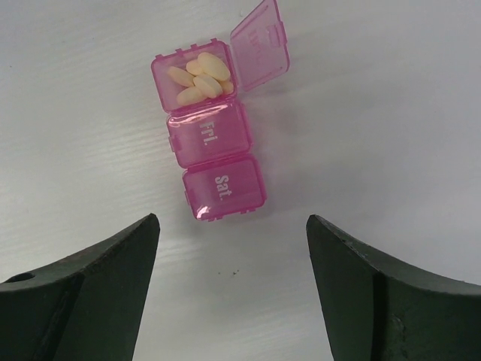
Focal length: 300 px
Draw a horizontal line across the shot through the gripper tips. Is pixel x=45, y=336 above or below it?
In the shot, pixel x=45, y=336 is below the gripper tips.

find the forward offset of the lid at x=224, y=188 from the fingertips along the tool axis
About 1.4 centimeters along the axis.

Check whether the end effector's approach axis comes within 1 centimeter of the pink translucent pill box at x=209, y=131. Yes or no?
no

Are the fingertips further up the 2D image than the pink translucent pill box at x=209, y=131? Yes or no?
No.

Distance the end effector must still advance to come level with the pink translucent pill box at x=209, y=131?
Looks like 3.3 centimeters.

